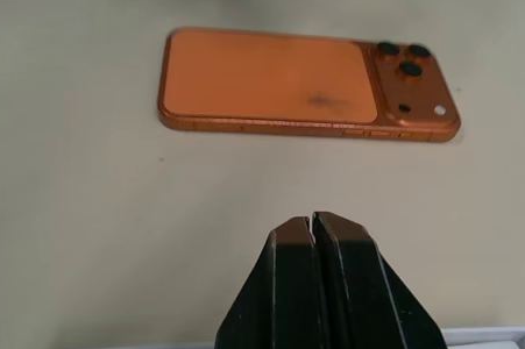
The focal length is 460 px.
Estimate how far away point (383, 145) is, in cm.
25.2
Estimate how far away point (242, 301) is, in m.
0.069
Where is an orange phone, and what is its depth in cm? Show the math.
Pixel: (374, 92)
Opposite edges: (162, 77), (449, 91)
Apparent span = √((449 - 162)² + (91 - 77)²) = 287 px
Actual span ≈ 16.2 cm
Distance from the camera = focal length × actual span / apparent span = 460 × 16.2 / 287 = 26.0 cm
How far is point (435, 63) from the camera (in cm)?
28.0
